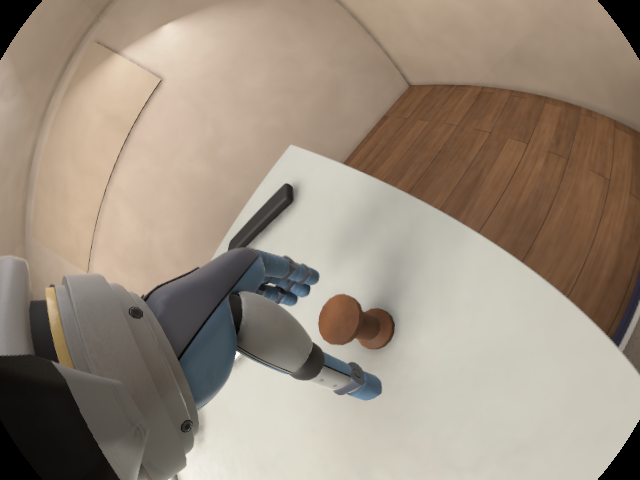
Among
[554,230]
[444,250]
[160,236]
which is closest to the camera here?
[444,250]

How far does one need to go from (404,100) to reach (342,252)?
6.392 ft

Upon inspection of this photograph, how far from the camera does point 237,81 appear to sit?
116.7 centimetres

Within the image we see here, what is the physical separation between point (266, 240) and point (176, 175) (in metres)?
1.39

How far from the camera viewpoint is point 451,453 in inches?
3.06

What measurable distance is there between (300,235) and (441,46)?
169.4 cm

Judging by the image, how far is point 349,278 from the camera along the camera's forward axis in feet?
0.72

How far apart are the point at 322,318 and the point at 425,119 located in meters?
1.64

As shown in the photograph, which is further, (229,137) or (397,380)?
(229,137)

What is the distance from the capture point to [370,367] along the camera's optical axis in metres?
0.16

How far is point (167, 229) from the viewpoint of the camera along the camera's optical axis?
1.47 m

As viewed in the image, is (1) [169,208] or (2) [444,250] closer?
(2) [444,250]

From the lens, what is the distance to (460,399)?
9.8cm

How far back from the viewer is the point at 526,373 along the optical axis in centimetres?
7.5

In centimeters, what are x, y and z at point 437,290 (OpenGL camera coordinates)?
(9.0, -3.9, -15.0)

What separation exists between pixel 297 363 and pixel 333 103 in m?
1.81

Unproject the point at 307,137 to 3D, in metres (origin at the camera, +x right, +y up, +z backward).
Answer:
(-0.096, 0.785, -1.569)

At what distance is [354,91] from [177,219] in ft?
5.69

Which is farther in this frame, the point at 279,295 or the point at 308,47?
the point at 308,47

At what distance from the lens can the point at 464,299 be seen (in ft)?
0.43

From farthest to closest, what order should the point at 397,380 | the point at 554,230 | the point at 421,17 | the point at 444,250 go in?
1. the point at 421,17
2. the point at 554,230
3. the point at 444,250
4. the point at 397,380

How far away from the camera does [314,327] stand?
223mm

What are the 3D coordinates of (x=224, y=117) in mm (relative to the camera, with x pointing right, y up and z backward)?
(-659, 845, -1266)
